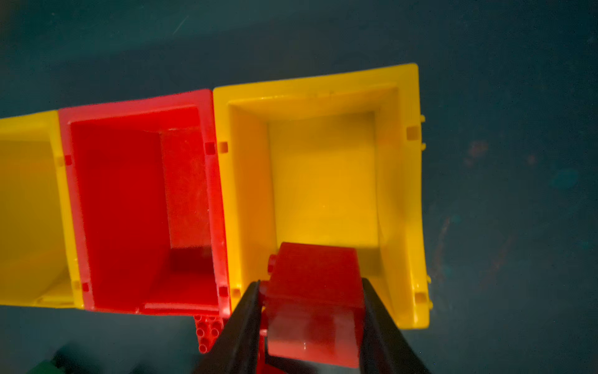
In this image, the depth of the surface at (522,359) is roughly 7.4in.
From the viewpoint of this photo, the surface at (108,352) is 10.2in away.
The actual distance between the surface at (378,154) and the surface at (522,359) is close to 8.5in.
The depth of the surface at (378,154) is 7.2in.
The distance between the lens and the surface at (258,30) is 7.8in.
